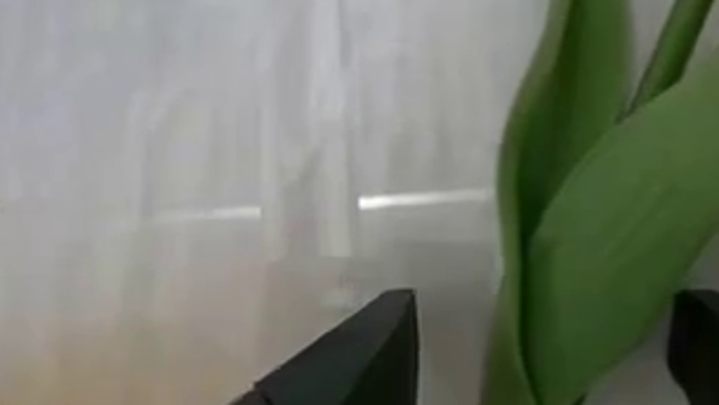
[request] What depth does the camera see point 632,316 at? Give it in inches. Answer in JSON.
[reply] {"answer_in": 3.6}
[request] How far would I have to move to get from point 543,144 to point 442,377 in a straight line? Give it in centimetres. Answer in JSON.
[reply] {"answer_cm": 3.7}
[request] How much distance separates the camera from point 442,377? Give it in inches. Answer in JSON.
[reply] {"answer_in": 4.4}
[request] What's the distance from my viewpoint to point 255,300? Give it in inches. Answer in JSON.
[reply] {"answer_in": 4.8}
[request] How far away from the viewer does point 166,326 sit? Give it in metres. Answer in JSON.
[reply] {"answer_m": 0.127}
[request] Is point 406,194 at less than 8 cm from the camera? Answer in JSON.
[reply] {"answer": false}
